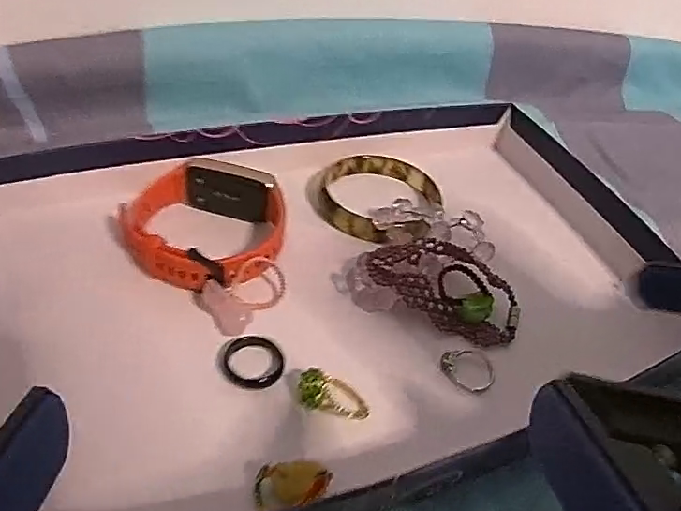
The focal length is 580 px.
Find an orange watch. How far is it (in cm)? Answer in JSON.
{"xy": [227, 190], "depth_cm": 25.7}
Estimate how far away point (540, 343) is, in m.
0.22
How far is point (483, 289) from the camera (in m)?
0.23
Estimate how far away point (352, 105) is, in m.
0.39
